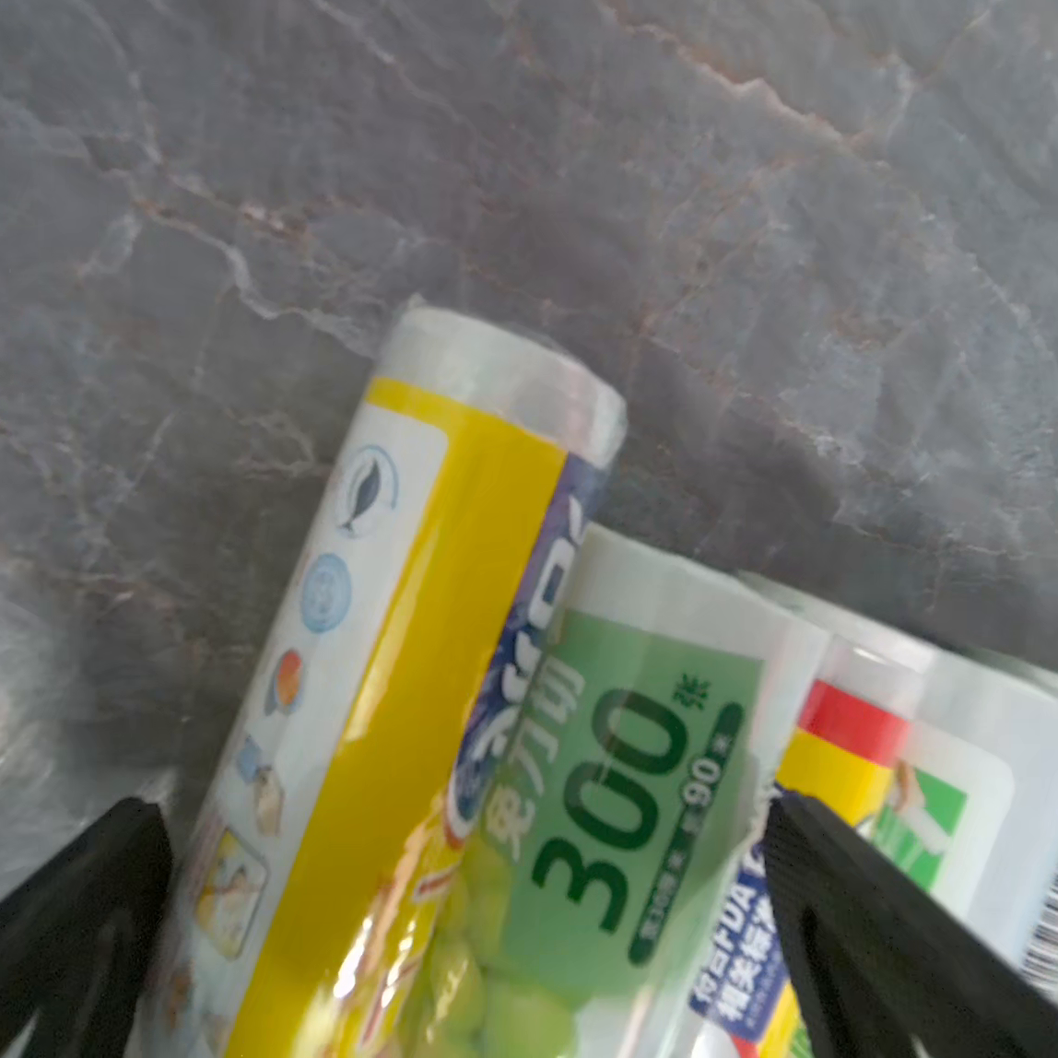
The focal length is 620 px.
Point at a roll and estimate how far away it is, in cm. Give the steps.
Pixel: (380, 718)
Opposite edges: (256, 665), (500, 758)
Apparent span = √((500 - 256)² + (758 - 665)²) = 261 px
True span ≈ 3.5 cm
Depth = focal length · true span / apparent span = 620 · 3.5 / 261 = 8.3 cm
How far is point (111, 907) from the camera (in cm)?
8.0
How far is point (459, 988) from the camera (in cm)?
9.0
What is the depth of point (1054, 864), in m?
0.13
